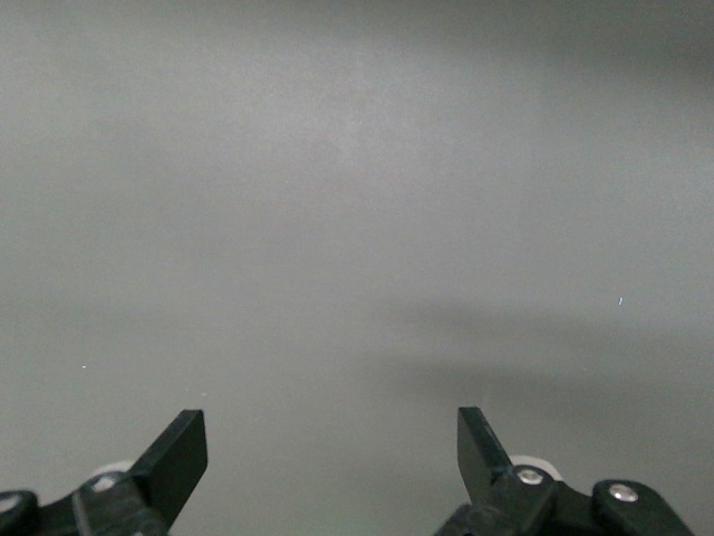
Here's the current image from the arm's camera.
### Under 9.9 inches from the camera, pixel [235, 308]? (yes/no)
No.

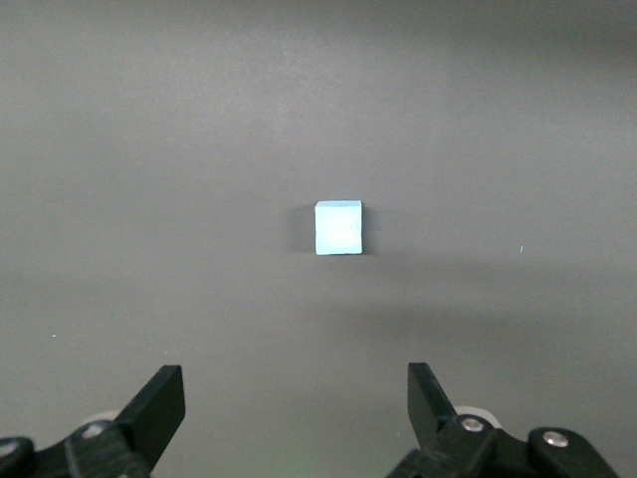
### Under 16 inches from the camera, pixel [44, 119]? (yes/no)
No.

